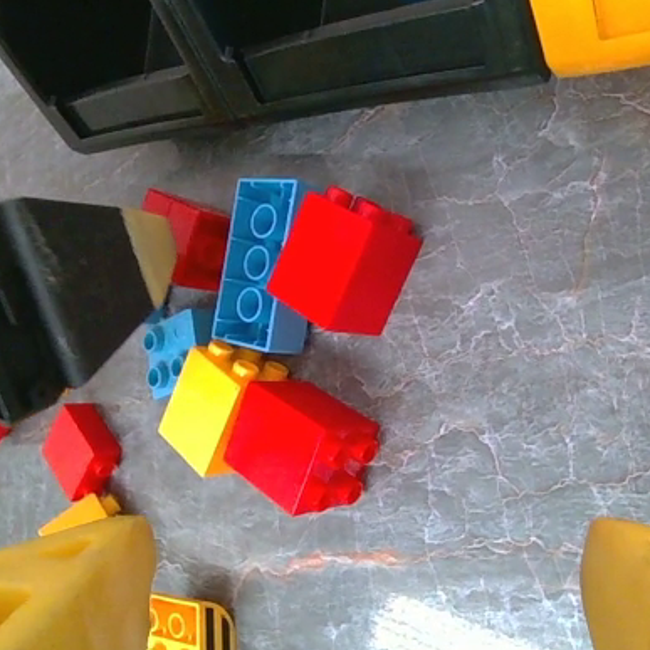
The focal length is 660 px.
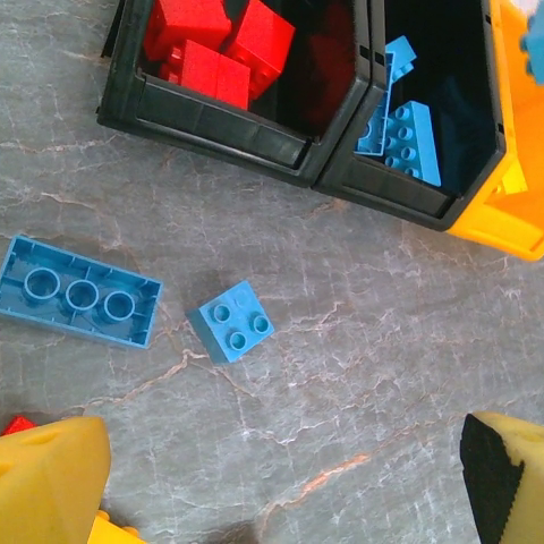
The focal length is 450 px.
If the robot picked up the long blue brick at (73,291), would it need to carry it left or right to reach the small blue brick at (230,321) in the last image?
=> Right
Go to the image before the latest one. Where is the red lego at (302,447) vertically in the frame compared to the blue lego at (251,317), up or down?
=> Down
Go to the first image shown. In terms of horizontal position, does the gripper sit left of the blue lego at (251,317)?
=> No
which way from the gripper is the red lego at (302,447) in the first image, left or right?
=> Left
